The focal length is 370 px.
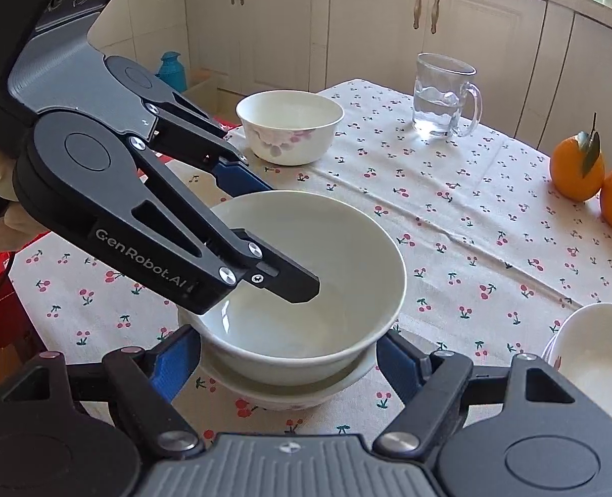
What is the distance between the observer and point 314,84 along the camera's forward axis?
4.664ft

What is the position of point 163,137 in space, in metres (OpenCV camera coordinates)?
(-0.070, -0.055, 0.172)

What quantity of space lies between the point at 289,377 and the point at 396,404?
0.11 m

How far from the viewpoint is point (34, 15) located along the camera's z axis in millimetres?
69

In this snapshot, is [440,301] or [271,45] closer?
[440,301]

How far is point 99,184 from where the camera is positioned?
0.311ft

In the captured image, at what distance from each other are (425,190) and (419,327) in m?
0.17

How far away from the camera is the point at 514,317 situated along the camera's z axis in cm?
25.7

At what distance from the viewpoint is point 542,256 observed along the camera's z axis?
1.012 ft

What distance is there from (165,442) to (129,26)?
1862 mm

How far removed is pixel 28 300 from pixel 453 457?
306 millimetres

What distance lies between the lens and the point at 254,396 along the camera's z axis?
13.3cm

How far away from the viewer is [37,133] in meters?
0.08

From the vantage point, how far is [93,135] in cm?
10.7

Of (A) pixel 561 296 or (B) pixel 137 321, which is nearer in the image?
(B) pixel 137 321

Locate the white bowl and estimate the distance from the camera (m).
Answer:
[344, 286], 0.181 m

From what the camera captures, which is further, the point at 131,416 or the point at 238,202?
the point at 238,202

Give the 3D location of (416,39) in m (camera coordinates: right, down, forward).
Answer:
(0.370, -0.684, 1.061)
